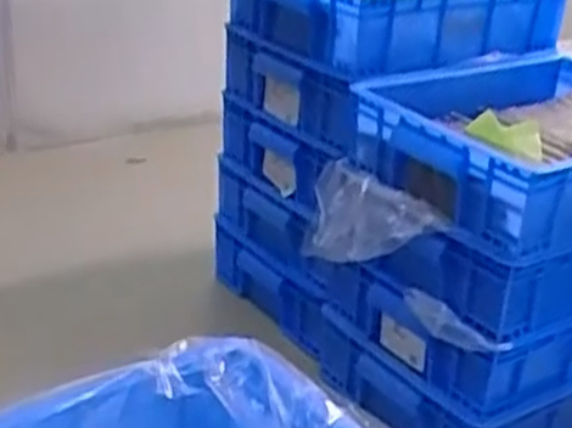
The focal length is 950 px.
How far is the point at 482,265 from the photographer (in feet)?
3.326

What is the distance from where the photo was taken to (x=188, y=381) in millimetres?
764

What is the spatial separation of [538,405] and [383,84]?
43.2cm

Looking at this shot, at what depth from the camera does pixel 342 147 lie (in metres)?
1.189

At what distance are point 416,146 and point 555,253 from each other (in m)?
0.194

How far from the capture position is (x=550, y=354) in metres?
1.091

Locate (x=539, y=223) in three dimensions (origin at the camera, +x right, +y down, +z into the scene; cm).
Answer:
(26.4, 1.0, 97.7)

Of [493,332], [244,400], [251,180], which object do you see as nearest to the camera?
[244,400]

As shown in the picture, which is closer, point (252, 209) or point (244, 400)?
point (244, 400)

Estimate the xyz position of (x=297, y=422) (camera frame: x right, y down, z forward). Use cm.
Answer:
(0.9, 15.9, 72.7)

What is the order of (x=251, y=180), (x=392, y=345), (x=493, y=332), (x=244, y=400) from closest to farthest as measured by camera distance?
(x=244, y=400) < (x=493, y=332) < (x=392, y=345) < (x=251, y=180)

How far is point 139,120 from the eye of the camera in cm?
200.4

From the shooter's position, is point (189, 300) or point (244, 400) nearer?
point (244, 400)

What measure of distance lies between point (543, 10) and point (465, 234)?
451mm

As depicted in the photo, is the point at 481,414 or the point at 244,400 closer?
the point at 244,400

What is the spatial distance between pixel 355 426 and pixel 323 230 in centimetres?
46.4

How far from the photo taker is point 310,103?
1316 mm

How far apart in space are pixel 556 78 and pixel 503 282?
45.0 cm

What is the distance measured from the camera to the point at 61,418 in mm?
705

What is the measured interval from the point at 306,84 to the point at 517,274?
0.447 m

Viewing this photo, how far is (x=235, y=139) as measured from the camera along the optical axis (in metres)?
1.425

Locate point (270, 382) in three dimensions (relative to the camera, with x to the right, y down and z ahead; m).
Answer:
(-0.012, 0.132, 0.748)
